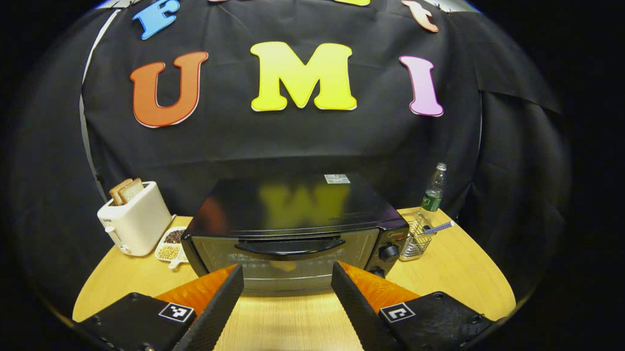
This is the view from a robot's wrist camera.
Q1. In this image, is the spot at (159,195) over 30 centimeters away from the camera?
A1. yes

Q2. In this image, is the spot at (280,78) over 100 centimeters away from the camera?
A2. no

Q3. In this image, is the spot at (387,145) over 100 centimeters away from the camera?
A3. no

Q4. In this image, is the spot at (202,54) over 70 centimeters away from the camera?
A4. no

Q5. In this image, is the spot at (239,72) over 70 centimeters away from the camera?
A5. no

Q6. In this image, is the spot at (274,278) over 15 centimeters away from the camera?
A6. yes

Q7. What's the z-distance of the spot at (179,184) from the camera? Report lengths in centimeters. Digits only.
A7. 54.0

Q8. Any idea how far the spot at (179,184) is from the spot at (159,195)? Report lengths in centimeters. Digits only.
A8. 12.2

